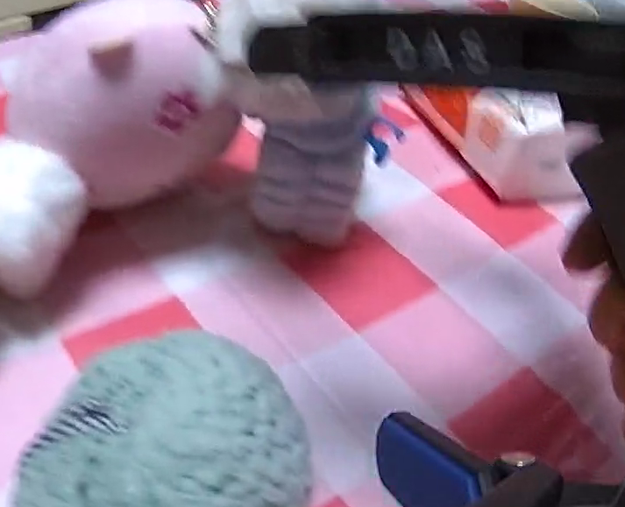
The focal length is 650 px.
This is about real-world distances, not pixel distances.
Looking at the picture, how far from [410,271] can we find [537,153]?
0.111 metres

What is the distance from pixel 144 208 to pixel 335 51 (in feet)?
0.573

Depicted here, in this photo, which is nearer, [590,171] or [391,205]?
[590,171]

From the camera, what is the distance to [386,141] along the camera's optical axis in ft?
1.263

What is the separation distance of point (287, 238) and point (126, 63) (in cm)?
11.7

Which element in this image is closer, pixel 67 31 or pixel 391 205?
pixel 67 31

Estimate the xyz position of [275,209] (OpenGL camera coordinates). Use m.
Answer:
(-0.016, 0.019, -0.281)

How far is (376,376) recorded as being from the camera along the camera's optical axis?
0.245 meters

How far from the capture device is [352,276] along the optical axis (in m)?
0.288

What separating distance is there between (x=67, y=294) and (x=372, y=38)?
0.553ft

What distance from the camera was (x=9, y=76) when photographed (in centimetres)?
39.0

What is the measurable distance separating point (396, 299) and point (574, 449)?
9.9cm

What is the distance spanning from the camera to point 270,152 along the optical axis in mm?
267

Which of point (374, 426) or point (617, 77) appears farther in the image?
point (374, 426)

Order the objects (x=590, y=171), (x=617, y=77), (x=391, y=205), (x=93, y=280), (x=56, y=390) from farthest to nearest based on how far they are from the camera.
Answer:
(x=391, y=205) > (x=93, y=280) > (x=56, y=390) > (x=590, y=171) > (x=617, y=77)

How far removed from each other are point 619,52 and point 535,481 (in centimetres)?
8.1

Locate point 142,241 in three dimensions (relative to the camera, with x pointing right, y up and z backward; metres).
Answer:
(-0.075, 0.005, -0.284)

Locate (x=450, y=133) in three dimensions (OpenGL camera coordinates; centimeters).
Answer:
(8.4, 7.0, -38.1)

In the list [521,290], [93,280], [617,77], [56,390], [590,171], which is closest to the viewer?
[617,77]

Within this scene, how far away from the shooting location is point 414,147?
0.385 meters

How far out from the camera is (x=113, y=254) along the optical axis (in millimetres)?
274

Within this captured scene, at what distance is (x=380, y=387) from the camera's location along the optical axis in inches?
9.48

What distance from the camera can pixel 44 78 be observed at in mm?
215
